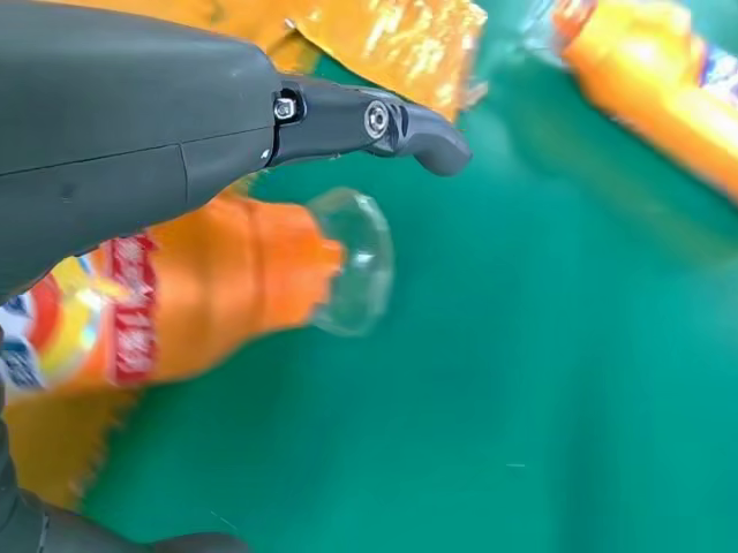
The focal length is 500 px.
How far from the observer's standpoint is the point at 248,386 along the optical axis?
0.694 feet

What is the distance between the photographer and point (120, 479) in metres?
0.18

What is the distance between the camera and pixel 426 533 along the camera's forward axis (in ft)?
0.72

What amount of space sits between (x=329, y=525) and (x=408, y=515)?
0.04 metres

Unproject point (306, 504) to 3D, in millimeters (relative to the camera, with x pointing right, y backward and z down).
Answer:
(-26, -204, 94)

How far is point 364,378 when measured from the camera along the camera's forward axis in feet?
0.78

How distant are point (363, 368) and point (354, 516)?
0.213 ft

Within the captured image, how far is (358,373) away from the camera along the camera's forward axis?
23.6 cm

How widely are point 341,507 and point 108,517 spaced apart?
9.1cm

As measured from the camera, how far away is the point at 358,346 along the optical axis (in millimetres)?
242

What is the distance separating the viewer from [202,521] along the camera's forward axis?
18.5cm

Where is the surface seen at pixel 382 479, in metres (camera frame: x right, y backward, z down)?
(0.005, -0.222, 0.091)

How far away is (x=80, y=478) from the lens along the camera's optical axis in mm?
172

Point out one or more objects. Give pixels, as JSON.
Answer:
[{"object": "bottle", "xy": [189, 289]}, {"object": "clear cap", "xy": [355, 278]}]

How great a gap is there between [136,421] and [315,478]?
3.03 inches
